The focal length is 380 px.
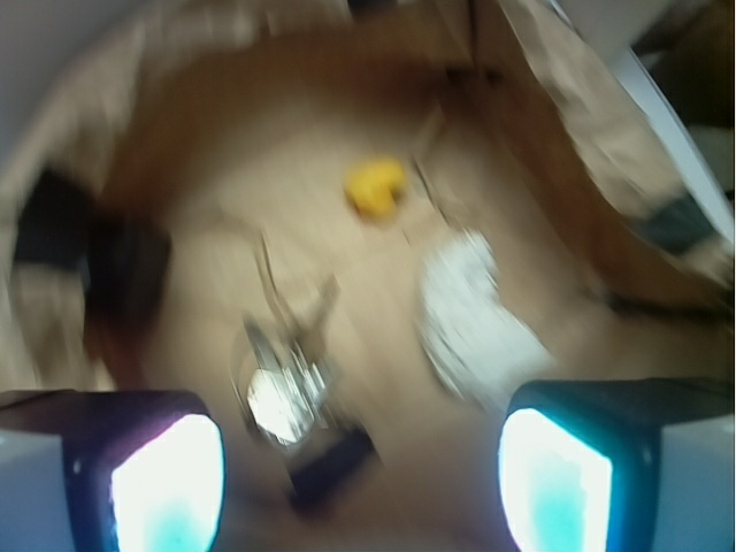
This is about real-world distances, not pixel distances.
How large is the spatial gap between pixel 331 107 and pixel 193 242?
4.42 inches

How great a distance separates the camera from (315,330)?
0.705ft

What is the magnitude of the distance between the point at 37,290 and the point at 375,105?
188 mm

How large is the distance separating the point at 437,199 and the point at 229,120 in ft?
0.415

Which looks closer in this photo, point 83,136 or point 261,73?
point 83,136

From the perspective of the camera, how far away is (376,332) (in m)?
0.215

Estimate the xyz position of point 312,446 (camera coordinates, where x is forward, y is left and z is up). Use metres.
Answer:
(0.207, 0.021, -0.091)

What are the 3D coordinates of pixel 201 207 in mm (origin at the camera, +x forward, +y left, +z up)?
(221, 87, 43)

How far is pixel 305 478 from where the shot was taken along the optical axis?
0.672 ft

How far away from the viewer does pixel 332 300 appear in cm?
21.7

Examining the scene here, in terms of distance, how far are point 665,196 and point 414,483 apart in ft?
0.584

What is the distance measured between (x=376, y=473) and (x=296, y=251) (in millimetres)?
132

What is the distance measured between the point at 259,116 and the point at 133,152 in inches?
2.83

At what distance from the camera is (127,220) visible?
0.187 meters

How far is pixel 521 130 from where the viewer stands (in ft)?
0.670

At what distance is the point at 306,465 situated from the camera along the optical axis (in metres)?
0.206

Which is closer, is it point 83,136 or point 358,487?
point 83,136

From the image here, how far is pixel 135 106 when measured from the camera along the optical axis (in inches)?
5.88

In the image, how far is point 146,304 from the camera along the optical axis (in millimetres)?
210

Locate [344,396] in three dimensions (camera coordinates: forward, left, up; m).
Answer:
(0.211, 0.003, -0.064)

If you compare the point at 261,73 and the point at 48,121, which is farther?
the point at 261,73
